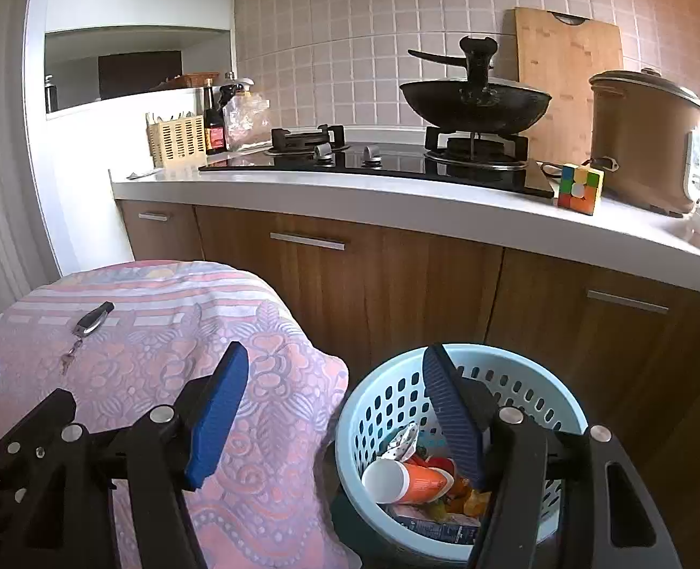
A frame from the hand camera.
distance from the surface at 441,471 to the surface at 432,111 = 57.5 centimetres
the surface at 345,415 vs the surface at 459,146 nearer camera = the surface at 345,415
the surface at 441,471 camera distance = 35.8 centimetres
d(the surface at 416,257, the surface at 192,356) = 31.4 centimetres
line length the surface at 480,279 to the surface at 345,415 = 25.2 centimetres
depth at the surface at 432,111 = 53.0 centimetres
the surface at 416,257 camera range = 45.6 centimetres
